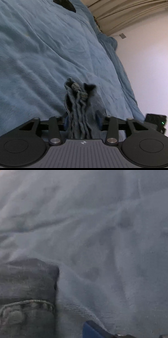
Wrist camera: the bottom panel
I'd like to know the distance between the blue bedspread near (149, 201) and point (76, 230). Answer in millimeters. 98 mm.
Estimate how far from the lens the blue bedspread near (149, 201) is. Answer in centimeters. 22.7 cm.
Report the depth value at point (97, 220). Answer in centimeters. 25.1 cm.
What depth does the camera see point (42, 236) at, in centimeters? 29.1 cm.
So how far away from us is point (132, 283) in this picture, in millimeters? 166 mm.
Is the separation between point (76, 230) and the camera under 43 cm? Yes.
